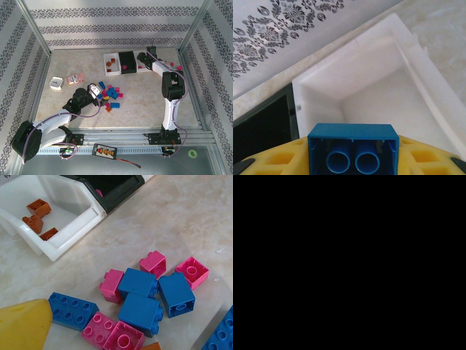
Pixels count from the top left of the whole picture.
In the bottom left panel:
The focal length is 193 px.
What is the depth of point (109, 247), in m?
0.323
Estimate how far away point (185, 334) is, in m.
0.217
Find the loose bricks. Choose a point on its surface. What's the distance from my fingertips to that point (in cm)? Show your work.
Where the fingertips would meet: pixel (145, 310), depth ~ 9.4 cm
Loose bricks: pixel (142, 302), depth ~ 21.6 cm
Forward = object depth - fingertip depth = 21.6 - 9.4 = 12.2 cm
Right of the fingertips ~ -0.2 cm
Down from the fingertips ~ 3.6 cm
Straight-line distance = sqrt(forward**2 + right**2 + down**2) = sqrt(12.2**2 + (-0.2)**2 + 3.6**2) = 12.7 cm
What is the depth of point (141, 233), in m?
0.339
